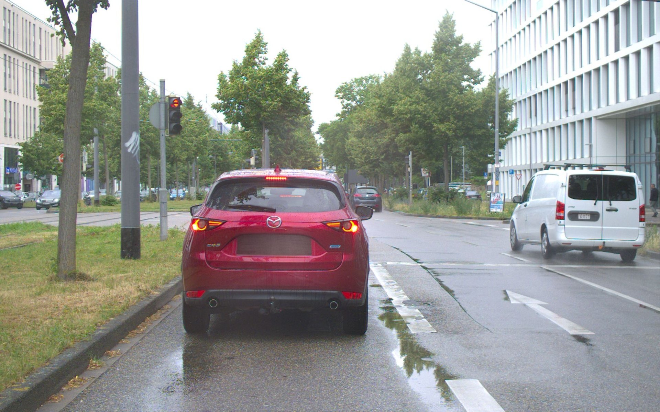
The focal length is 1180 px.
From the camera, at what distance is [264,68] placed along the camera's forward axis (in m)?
69.4

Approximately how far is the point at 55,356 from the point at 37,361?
1.01ft

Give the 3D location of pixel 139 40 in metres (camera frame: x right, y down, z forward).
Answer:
(-3.20, -2.73, 20.00)

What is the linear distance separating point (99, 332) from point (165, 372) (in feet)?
3.58

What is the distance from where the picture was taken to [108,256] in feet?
69.8

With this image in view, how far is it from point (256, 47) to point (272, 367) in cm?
6212

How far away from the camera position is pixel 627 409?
8.14 metres

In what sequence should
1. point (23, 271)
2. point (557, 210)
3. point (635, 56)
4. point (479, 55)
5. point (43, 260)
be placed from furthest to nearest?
point (635, 56)
point (479, 55)
point (557, 210)
point (43, 260)
point (23, 271)

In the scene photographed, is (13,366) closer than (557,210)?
Yes

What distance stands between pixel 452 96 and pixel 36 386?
6201 centimetres

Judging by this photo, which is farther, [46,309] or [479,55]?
[479,55]

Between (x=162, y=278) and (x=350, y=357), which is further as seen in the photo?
(x=162, y=278)

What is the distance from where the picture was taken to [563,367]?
10091 millimetres

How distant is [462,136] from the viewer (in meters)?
68.2

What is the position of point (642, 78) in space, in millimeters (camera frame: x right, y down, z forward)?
(19980, -7783, 74737)

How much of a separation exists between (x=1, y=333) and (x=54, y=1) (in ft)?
17.4

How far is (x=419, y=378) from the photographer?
9.38m

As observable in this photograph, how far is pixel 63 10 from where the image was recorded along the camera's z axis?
14.5 metres

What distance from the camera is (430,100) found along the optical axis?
224 feet

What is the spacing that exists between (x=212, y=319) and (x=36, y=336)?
1944 mm

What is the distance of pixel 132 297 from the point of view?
13439 mm

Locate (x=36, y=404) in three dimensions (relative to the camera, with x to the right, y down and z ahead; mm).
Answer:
(-1878, 1297, 7587)

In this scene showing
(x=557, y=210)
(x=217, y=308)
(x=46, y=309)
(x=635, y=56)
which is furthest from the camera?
(x=635, y=56)
